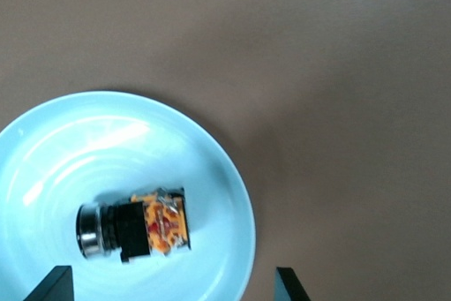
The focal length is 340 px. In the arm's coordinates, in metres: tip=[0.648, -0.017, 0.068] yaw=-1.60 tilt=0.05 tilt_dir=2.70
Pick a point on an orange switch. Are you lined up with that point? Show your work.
Orange switch: at (139, 226)
Going straight down, the gripper lands at: (179, 250)
Error right in the picture ≈ -0.022 m
Error up in the picture ≈ 0.016 m
Picture right, in the arm's axes = (cos(yaw), sin(yaw)) = (cos(-1.60), sin(-1.60)) = (-0.029, -1.000)
Picture up, in the arm's axes = (-sin(yaw), cos(yaw)) = (1.000, -0.029)
Move = error right · picture right + error up · picture up = -0.022 · (-0.029, -1.000) + 0.016 · (1.000, -0.029) = (0.017, 0.022) m
Goal = tip + move = (0.648, -0.017) + (0.017, 0.022) = (0.665, 0.005) m
Length of the move = √(0.017² + 0.022²) = 0.028 m
Lined up (within 0.02 m)? 0.028 ≥ 0.02, so no
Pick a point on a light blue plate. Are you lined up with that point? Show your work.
Light blue plate: at (7, 170)
Going straight down, the gripper lands at: (179, 250)
Error right in the picture ≈ -0.109 m
Error up in the picture ≈ 0.048 m
Picture right, in the arm's axes = (cos(yaw), sin(yaw)) = (cos(-1.60), sin(-1.60)) = (-0.029, -1.000)
Picture up, in the arm's axes = (-sin(yaw), cos(yaw)) = (1.000, -0.029)
Move = error right · picture right + error up · picture up = -0.109 · (-0.029, -1.000) + 0.048 · (1.000, -0.029) = (0.051, 0.108) m
Goal = tip + move = (0.648, -0.017) + (0.051, 0.108) = (0.699, 0.091) m
Length of the move = √(0.051² + 0.108²) = 0.119 m
Lined up (within 0.02 m)? 0.119 ≥ 0.02, so no
